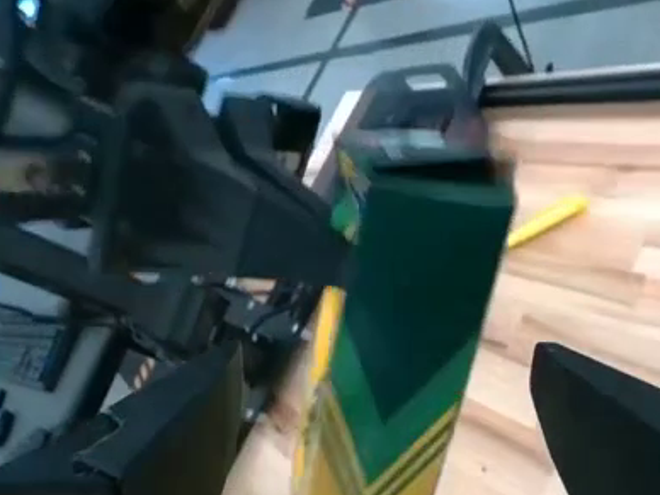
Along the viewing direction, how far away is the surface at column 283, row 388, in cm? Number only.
62.6

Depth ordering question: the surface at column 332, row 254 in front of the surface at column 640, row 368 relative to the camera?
yes

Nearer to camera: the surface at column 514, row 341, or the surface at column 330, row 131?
surface at column 514, row 341

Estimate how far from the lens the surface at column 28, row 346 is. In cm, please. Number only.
104.3

